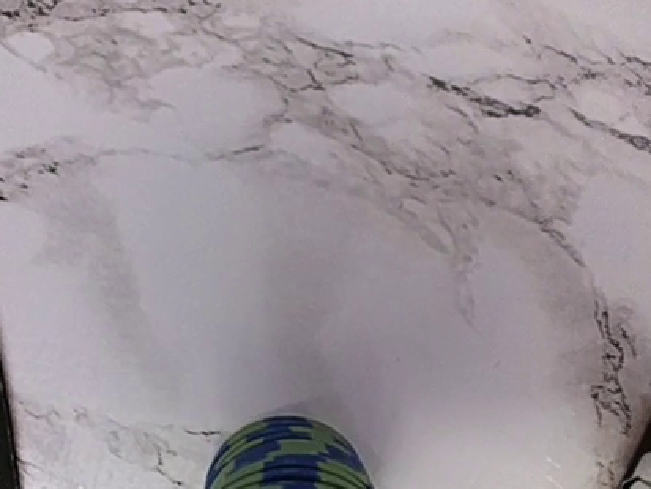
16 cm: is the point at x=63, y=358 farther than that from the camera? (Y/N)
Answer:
N
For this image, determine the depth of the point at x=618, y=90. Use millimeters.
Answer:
134 mm
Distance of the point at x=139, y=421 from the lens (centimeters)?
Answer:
12.1 cm
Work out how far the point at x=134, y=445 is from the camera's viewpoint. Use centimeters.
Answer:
12.1 cm
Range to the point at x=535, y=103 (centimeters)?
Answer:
13.1 cm
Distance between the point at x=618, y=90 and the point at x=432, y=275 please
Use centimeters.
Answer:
7.7 cm
